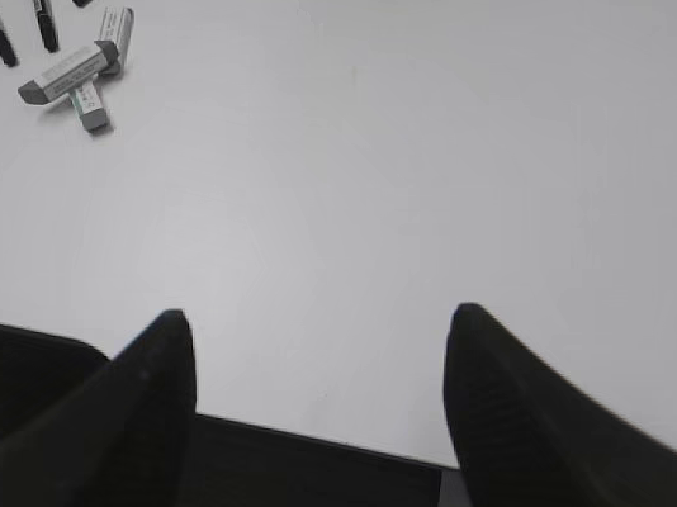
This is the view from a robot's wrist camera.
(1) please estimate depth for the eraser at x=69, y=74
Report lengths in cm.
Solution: 39.0
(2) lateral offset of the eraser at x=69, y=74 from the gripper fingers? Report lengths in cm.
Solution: left: 15.3
